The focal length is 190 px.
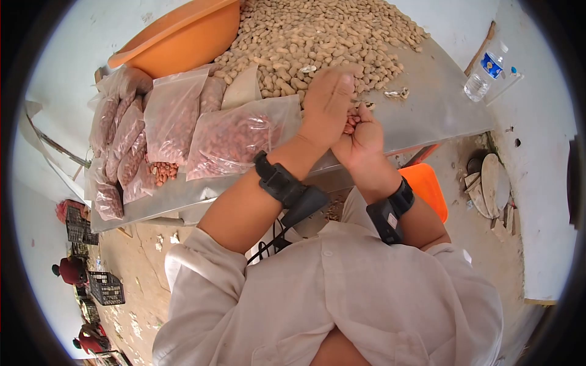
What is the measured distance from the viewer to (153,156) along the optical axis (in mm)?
329

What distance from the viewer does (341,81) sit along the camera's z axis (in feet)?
0.654

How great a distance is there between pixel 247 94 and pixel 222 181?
18.8 centimetres

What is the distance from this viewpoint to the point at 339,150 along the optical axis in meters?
0.268

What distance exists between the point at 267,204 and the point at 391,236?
0.178 m

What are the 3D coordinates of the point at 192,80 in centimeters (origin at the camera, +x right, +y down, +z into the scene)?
(-23.2, -22.7, 32.2)

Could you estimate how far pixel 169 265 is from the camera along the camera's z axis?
0.197 meters

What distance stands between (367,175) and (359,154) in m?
0.032

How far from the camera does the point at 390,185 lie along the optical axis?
0.791ft

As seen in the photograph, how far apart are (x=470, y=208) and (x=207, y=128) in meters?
1.709

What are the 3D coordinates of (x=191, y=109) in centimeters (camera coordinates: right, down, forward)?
(-22.0, -15.4, 32.6)

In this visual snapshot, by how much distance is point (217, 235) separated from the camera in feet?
0.719

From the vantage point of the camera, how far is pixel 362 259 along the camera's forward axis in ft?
0.672

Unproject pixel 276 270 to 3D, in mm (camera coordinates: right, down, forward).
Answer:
(-26, 110, 216)

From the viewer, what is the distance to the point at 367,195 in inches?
10.28

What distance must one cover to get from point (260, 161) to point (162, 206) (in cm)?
29.1

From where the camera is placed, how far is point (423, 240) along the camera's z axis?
0.762ft

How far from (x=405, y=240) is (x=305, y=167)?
181 millimetres
